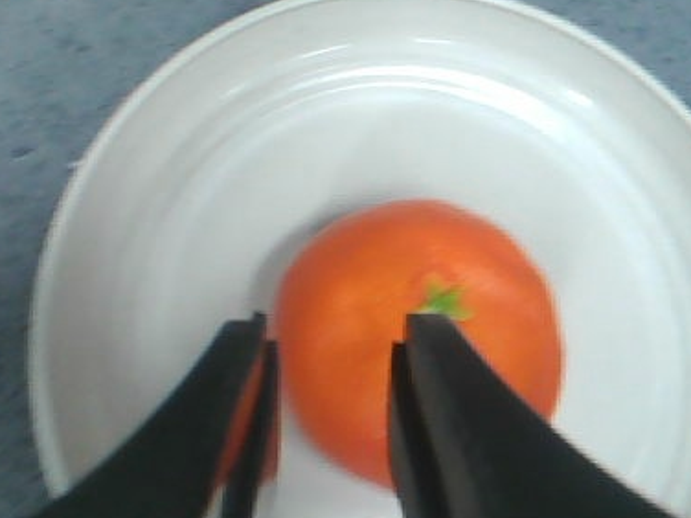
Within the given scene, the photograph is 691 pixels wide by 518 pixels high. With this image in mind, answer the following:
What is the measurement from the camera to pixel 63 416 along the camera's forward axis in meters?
0.231

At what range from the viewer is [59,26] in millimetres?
261

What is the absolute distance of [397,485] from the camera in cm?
12.5

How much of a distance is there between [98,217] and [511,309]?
4.20 inches

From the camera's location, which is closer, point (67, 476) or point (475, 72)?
point (67, 476)

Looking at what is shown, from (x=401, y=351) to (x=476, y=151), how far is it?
0.514ft

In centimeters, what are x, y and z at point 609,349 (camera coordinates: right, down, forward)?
(7.6, 2.6, 26.5)

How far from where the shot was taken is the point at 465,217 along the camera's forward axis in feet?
0.707

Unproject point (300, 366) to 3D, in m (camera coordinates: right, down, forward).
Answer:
(-0.010, 0.024, 0.208)

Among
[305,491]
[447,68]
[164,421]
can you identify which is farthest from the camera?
[447,68]

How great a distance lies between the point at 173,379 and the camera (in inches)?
9.68

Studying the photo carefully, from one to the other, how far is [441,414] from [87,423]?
16.1cm

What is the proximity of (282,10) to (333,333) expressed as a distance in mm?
94

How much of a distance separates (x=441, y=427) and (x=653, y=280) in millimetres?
191

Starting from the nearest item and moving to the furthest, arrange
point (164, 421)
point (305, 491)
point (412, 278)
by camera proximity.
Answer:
point (164, 421) < point (412, 278) < point (305, 491)

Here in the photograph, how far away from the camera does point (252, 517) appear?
0.345ft

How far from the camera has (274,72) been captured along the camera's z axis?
0.826 feet

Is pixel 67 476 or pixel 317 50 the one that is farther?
pixel 317 50

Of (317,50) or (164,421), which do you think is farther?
(317,50)

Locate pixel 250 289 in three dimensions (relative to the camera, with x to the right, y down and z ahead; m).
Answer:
(-0.027, 0.008, 0.254)

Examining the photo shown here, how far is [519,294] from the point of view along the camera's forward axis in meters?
0.205

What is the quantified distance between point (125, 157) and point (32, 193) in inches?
1.39

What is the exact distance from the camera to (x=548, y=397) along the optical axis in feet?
0.691
